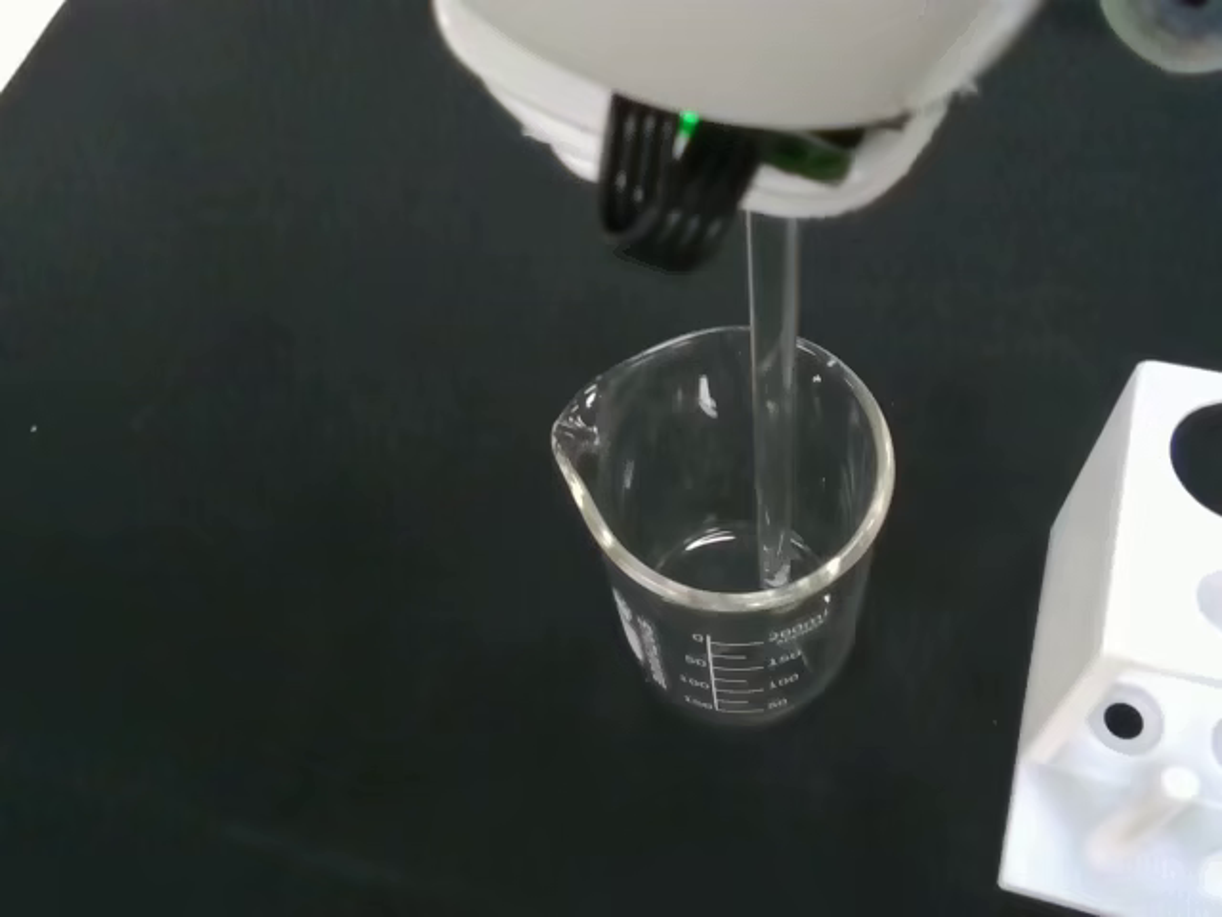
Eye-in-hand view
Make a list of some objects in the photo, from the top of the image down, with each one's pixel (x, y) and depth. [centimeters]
- clear glass beaker: [655, 455]; 29.0 cm
- white plastic test tube rack: [1116, 809]; 29.4 cm

